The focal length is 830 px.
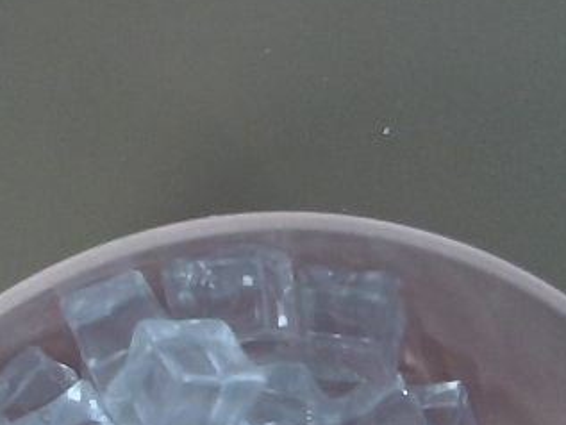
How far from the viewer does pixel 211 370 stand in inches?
6.49

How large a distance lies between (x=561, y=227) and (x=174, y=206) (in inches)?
4.80

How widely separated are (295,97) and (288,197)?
3.1 cm

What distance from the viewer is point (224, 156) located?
253 mm

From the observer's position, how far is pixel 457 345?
0.214 metres

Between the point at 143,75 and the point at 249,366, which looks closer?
the point at 249,366

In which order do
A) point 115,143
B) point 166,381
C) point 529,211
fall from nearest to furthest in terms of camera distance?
point 166,381 → point 115,143 → point 529,211

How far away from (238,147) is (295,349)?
0.266 feet

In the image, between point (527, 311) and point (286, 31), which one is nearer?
point (527, 311)

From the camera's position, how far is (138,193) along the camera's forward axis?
248mm

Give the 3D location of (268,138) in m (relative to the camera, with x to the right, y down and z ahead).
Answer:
(-0.004, -0.023, 0.255)

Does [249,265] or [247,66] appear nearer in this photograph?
[249,265]

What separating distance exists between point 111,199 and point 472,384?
11.4 cm

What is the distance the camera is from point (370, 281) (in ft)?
0.631

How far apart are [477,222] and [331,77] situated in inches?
2.54

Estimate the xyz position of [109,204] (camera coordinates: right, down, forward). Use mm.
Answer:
(-52, -2, 246)

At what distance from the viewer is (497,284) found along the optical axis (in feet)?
0.558

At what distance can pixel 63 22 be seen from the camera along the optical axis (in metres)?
0.243

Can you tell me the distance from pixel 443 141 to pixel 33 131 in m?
0.126

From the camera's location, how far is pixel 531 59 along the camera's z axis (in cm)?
27.0

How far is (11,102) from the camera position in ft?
0.788

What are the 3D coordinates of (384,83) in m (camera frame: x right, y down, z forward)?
(0.031, -0.040, 0.262)

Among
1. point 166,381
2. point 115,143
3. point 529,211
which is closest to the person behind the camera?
point 166,381
